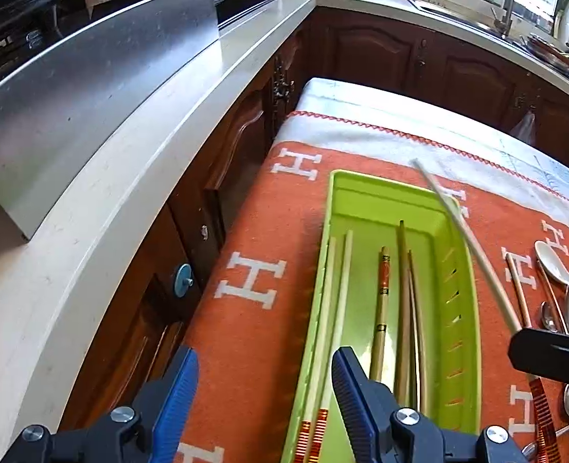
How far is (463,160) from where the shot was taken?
14.76 inches

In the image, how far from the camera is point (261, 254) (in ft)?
0.86

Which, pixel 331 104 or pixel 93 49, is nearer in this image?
pixel 93 49

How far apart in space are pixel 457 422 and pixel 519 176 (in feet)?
1.26

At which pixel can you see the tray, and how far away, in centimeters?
(465, 287), 20.7 centimeters

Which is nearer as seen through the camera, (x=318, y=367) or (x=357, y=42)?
(x=318, y=367)

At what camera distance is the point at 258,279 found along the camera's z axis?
24.7 cm

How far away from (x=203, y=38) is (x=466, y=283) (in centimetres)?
37.2

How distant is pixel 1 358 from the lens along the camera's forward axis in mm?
102

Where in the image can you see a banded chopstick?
[380, 310]

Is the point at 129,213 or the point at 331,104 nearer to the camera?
the point at 129,213

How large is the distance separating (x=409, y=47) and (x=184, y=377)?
39.18 inches

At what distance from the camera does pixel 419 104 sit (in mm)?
474

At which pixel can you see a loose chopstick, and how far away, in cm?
(519,292), 24.7 cm

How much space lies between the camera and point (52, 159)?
0.521ft

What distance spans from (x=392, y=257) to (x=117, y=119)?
255 millimetres

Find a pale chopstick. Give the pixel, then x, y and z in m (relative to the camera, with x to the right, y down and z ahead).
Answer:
(468, 240), at (0.148, 0.003, 0.225)

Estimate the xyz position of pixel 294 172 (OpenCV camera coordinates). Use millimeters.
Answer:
(10, -62, 329)

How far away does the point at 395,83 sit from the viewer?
0.87 metres

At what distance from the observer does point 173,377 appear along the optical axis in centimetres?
8.9

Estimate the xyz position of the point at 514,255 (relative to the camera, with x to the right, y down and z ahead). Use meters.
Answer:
(0.252, 0.015, 0.280)

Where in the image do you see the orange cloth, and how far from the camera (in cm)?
(256, 281), 24.5 cm
